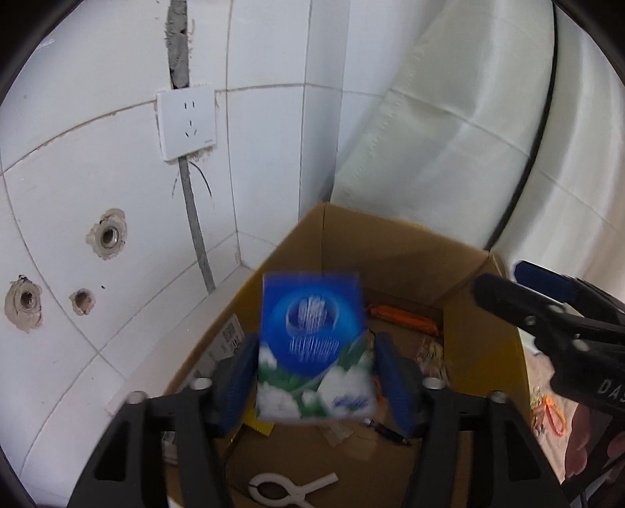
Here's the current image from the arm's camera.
the blue tissue package width across:
49 mm
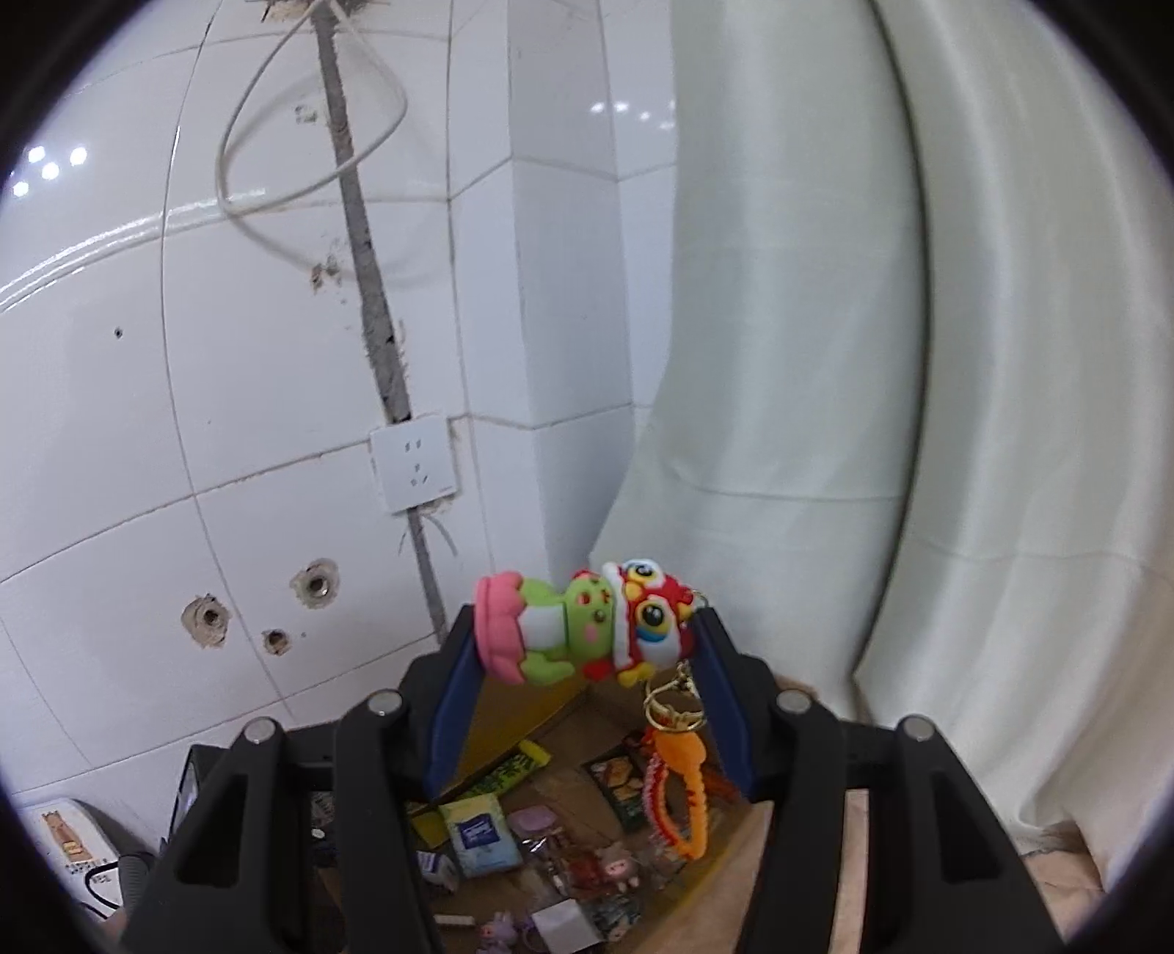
the plush toy located at (621, 621) width across:
28 mm
